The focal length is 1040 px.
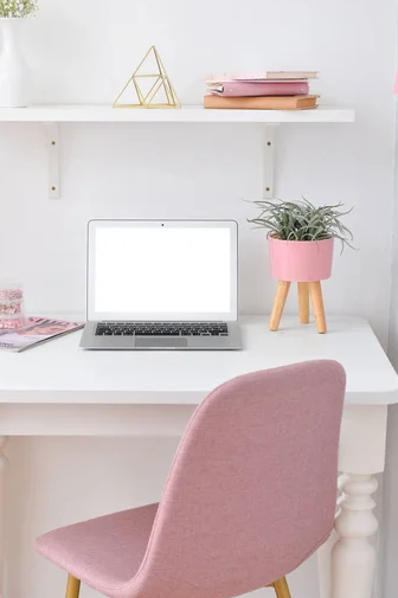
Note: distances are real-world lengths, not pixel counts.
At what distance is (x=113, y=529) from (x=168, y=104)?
3.01 ft

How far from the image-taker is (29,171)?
2.47 m

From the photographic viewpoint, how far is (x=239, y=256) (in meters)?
2.51

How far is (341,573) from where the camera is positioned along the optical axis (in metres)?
2.01

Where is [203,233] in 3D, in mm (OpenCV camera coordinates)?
(10, -150, 2399)

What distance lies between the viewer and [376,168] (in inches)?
96.9

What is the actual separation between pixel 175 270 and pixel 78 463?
558 millimetres

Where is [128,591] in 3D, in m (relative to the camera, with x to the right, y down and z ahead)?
(-0.12, 0.48, 1.70)

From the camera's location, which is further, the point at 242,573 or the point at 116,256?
the point at 116,256

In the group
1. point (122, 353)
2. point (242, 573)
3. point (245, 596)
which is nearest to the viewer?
point (242, 573)

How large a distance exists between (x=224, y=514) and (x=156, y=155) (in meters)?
1.06

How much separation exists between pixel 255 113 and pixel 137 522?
879 mm

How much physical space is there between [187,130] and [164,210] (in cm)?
20

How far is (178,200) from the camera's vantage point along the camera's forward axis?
248 centimetres

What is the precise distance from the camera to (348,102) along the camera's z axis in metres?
2.42

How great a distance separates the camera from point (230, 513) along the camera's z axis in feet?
5.46

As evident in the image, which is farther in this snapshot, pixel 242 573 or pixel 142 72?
pixel 142 72

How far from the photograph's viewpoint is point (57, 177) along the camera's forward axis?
246cm

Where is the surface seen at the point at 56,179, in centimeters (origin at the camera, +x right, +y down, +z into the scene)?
(-34, -28, 246)

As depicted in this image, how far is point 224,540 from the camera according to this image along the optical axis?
1676 mm

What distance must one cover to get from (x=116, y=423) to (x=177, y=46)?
928mm

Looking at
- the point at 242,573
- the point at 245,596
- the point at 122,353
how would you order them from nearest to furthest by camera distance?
1. the point at 242,573
2. the point at 122,353
3. the point at 245,596

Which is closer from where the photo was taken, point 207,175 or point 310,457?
point 310,457
